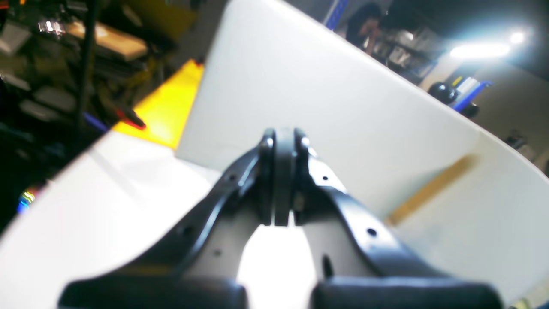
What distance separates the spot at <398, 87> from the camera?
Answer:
21.1 in
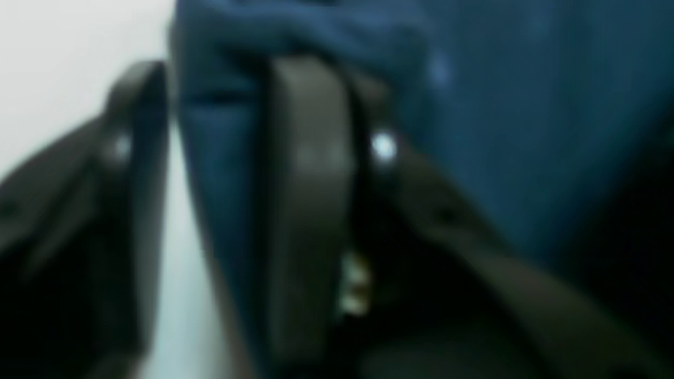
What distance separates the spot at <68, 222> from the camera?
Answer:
3.3 in
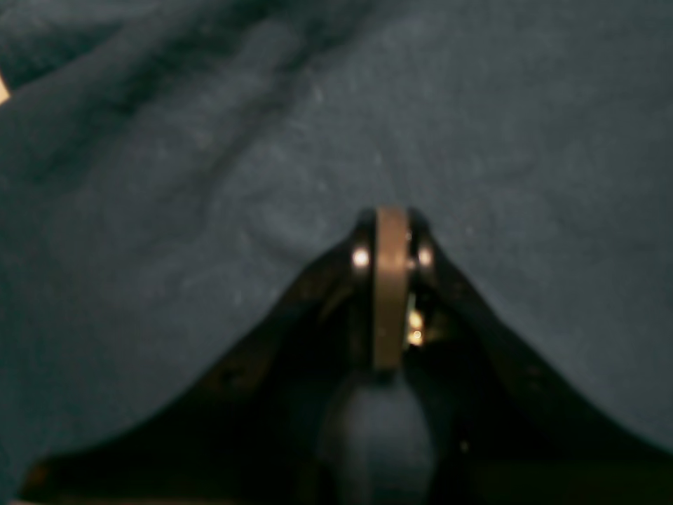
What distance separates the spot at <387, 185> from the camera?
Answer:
5.1 in
